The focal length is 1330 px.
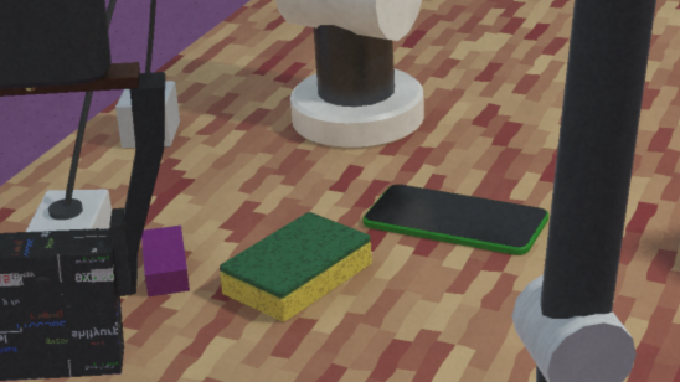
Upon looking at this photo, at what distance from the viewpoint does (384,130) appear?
1347 millimetres

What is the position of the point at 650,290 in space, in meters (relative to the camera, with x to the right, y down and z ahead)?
(0.257, 0.083, 1.098)

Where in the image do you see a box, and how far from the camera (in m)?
(26, 305), 0.669 m

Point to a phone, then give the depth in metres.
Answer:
(457,218), 1.203 metres

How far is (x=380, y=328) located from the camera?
1.07 metres

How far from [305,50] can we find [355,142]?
276mm

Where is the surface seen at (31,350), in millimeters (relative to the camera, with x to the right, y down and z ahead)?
(-156, 81, 680)

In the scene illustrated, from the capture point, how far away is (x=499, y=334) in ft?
3.47

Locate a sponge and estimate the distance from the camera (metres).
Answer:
(295, 266), 1.109 metres

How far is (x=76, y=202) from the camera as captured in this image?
1090 millimetres

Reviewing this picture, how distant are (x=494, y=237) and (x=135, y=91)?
23.46 inches

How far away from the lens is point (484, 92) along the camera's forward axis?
1.46 metres

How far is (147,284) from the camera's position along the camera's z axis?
1.13 m

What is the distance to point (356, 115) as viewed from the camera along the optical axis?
1.34 metres

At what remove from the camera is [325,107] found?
1364 millimetres

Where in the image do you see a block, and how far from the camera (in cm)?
[164,261], 114.3 cm
